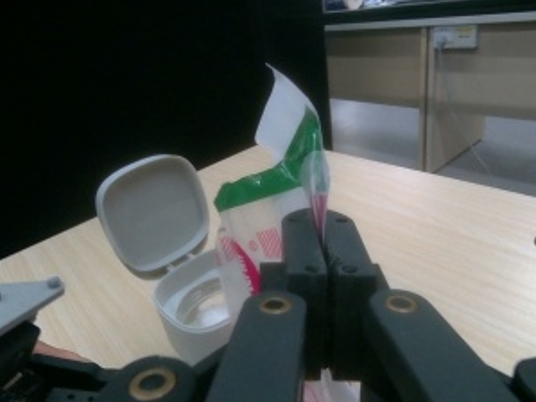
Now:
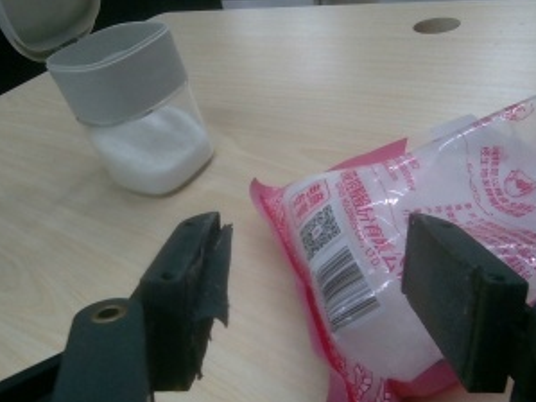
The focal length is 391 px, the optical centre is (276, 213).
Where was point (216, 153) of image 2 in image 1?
hidden
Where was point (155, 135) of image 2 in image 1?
hidden
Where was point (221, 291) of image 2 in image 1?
on the gripper
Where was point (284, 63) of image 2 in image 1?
[384, 253]
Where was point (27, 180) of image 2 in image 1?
[114, 340]
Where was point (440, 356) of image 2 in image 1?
out of view
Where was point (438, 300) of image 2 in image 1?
on the gripper
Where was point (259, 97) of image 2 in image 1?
hidden
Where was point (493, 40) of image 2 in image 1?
out of view
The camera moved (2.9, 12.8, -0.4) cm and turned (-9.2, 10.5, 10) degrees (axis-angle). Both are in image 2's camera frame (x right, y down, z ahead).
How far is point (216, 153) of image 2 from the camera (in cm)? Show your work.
Match in image 1: hidden, so can't triangulate
Depth ~ 32.8 cm
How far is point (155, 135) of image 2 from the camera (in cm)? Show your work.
Match in image 1: hidden, so can't triangulate
Depth ~ 27.1 cm
